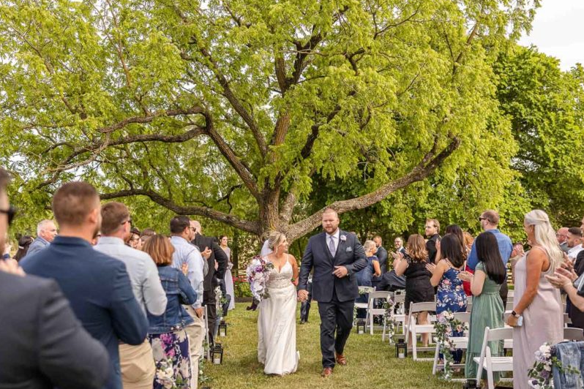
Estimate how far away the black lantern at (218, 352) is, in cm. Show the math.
Opposite edges: (218, 342), (216, 364)
Actual span ≈ 37.4 cm
Apparent span = √((218 - 216)² + (364 - 342)²) = 22 px
Focal length ≈ 690 px
Distance from the camera = focal length × actual span / apparent span = 690 × 37.4 / 22 = 1173.0 cm
